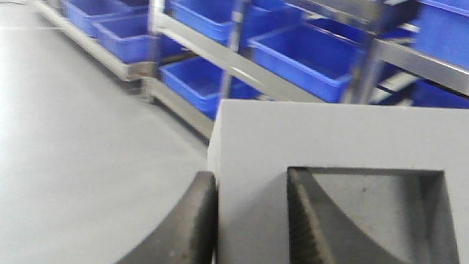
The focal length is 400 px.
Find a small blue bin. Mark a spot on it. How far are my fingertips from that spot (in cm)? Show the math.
Where the fingertips would meet: pixel (253, 196), depth ≈ 12.0 cm
Small blue bin: pixel (112, 7), depth ≈ 300.3 cm
Forward = object depth − fingertip depth = 300.3 − 12.0 = 288.3 cm
Right of the fingertips ≈ -103.8 cm
Down from the fingertips ≈ -68.8 cm
Straight-line distance = √(forward² + right² + down²) = √(288.3² + (-103.8)² + (-68.8)²) = 314.0 cm
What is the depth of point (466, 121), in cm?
13.4
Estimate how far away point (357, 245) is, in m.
0.08
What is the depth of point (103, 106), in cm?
236.2
